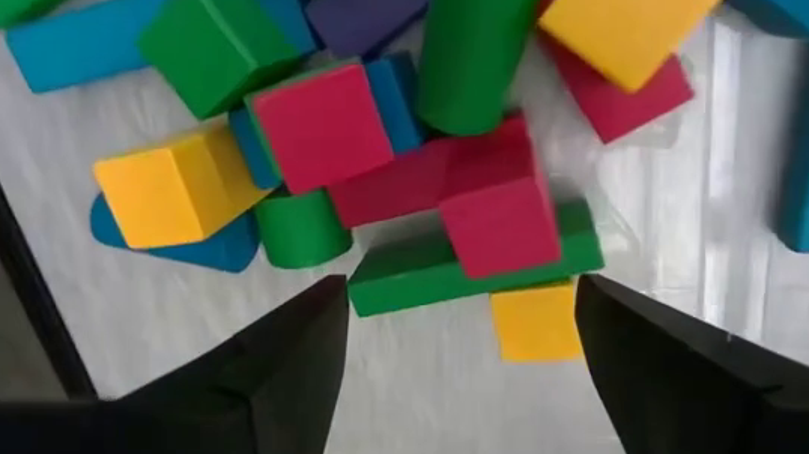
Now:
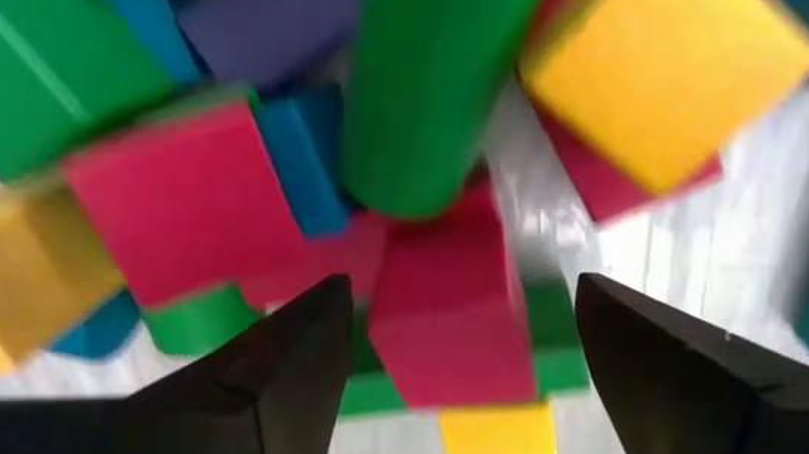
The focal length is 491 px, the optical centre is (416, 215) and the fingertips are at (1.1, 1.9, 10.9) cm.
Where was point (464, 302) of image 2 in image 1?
[506, 181]
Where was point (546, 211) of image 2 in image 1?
[567, 140]
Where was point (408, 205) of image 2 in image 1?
[464, 126]
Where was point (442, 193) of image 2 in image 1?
[488, 117]
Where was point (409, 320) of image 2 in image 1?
[469, 196]
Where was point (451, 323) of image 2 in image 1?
[498, 197]
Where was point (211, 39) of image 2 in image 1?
[330, 20]
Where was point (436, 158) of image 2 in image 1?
[484, 87]
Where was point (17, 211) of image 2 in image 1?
[203, 138]
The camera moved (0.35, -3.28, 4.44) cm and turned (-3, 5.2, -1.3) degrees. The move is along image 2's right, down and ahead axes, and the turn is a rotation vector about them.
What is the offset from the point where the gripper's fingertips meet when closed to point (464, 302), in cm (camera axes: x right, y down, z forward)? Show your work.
Match in image 1: (506, 181)
Lens distortion: small
Without the rotation = (506, 181) rotated by (3, -5.2, 1.3) degrees = (462, 157)
Disparity in y = 157 − 302 = -145 px
Pixels from centre = 157 − 215 = -58 px
Depth = (focal length × move down − pixels from centre × move ahead) ÷ disparity = (491 × (-3.28) − (-58) × 4.44) ÷ (-145) = (-1610.48 − (-257.52)) ÷ (-145) = -1352.96 ÷ (-145) = 9.3 cm
Right of the camera = (x − centre x) × depth ÷ focal length = (464 − 416) × 9.3 ÷ 491 = 0.9 cm
Down from the camera = (y − centre y) × depth ÷ focal length = (302 − 215) × 9.3 ÷ 491 = 1.6 cm
From the fingertips = (right, down, depth) − fingertips = (0.9, 1.6, 9.3) − (1.1, 1.9, 10.9) = (-0.2, -0.3, -1.6) cm
Between the fingers? yes
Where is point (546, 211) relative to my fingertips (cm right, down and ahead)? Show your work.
Match in image 1: (567, 140)
Lens distortion: small
Without the rotation = (567, 140) rotated by (3, -5.2, 1.3) degrees = (522, 118)
Disparity in y = 118 − 211 = -93 px
Pixels from centre = 118 − 215 = -97 px
Depth = (focal length × move down − pixels from centre × move ahead) ÷ disparity = (491 × (-3.28) − (-97) × 4.44) ÷ (-93) = (-1610.48 − (-430.68)) ÷ (-93) = -1179.8 ÷ (-93) = 12.7 cm
Right of the camera = (x − centre x) × depth ÷ focal length = (546 − 416) × 12.7 ÷ 491 = 3.4 cm
Down from the camera = (y − centre y) × depth ÷ focal length = (211 − 215) × 12.7 ÷ 491 = -0.1 cm
From the fingertips = (right, down, depth) − fingertips = (3.4, -0.1, 12.7) − (1.1, 1.9, 10.9) = (2.3, -2.0, 1.8) cm
Between the fingers? no
